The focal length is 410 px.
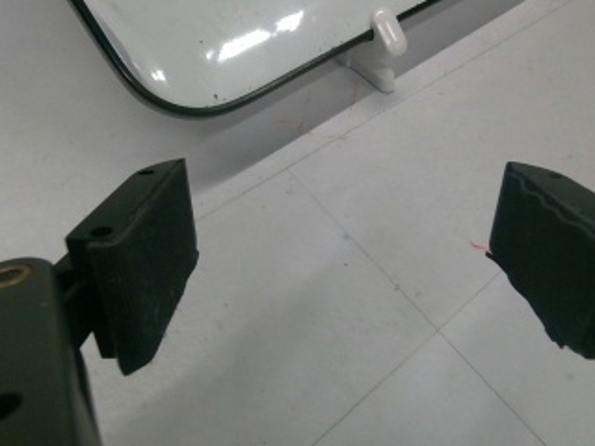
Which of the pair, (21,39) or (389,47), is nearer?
(389,47)

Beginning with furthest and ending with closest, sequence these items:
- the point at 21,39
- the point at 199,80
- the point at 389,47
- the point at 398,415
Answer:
the point at 21,39
the point at 389,47
the point at 199,80
the point at 398,415

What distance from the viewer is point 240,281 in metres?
0.157

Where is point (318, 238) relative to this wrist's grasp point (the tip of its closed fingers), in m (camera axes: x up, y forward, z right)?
(-0.011, 0.059, -0.002)

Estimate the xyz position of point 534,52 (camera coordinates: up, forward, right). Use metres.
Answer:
(0.099, 0.226, 0.138)

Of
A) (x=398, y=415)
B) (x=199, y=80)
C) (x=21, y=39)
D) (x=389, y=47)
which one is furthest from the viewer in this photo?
(x=21, y=39)

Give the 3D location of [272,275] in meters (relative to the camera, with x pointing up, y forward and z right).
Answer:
(-0.021, 0.158, -0.010)

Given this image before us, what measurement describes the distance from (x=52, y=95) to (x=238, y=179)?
109mm

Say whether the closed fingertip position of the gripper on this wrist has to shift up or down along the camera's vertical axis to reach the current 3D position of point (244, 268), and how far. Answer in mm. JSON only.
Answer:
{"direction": "down", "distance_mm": 22}

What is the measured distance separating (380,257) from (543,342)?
0.068 meters

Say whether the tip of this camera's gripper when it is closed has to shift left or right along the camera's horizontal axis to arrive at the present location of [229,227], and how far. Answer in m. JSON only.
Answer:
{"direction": "left", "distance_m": 0.039}

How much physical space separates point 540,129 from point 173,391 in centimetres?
20.4

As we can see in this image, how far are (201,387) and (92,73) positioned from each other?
0.172 meters

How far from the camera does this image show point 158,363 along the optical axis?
142 millimetres

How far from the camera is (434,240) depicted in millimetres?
166

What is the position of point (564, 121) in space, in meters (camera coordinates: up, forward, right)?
(0.052, 0.200, 0.138)

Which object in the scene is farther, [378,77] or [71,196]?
[378,77]

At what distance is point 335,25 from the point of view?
18.0 centimetres

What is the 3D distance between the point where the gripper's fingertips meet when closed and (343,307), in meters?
0.058

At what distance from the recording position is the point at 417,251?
163 mm

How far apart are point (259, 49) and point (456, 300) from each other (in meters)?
0.128

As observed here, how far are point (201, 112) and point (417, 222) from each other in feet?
0.324

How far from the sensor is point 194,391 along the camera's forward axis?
13.8 centimetres

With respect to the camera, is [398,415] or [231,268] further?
[231,268]

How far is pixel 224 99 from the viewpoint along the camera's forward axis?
162 millimetres

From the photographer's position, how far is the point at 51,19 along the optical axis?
238mm

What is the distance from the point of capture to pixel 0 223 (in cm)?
17.1
